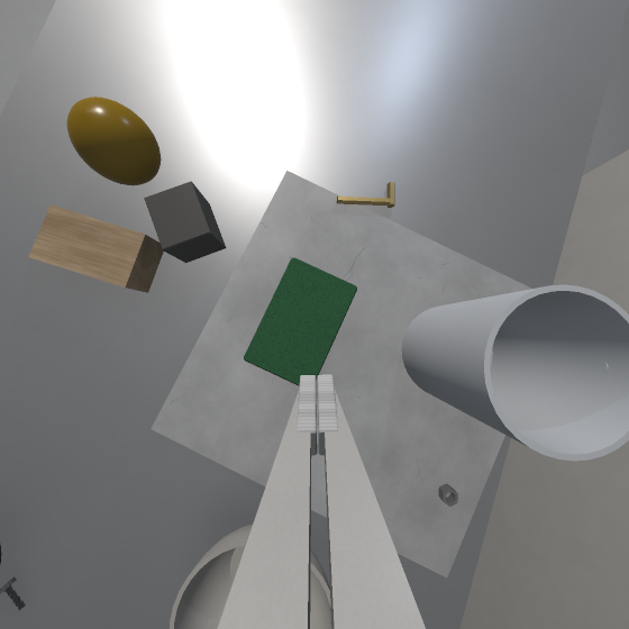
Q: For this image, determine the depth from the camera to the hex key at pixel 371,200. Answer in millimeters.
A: Approximately 207 mm.
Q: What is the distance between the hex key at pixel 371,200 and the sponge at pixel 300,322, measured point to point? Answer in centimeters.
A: My estimate is 13.4 cm.
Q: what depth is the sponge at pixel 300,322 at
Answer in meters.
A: Maybe 0.166 m.
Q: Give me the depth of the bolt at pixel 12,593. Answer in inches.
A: 7.1 in, roughly.
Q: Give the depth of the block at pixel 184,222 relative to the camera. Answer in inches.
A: It's roughly 6.8 in from the lens.
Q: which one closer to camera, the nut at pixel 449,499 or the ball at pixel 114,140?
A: The ball is closer.
